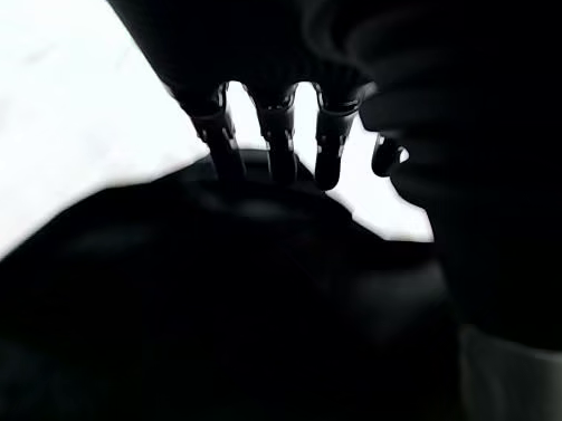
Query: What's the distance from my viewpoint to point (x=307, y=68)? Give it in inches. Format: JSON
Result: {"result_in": 3.5}
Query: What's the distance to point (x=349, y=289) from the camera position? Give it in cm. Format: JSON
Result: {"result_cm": 20.9}
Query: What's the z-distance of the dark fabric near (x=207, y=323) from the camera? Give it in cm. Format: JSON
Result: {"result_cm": 20.5}
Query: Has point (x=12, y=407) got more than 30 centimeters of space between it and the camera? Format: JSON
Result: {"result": false}
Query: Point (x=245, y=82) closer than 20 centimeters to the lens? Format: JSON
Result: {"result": true}
